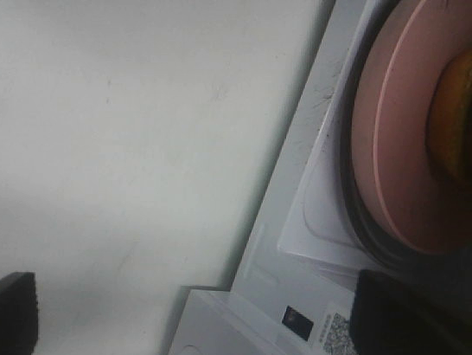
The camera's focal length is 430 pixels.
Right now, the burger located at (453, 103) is 11 inches from the gripper tips.
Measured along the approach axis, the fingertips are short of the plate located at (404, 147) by 8 inches.
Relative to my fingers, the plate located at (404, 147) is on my right.
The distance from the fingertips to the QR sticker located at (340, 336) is 4 inches.
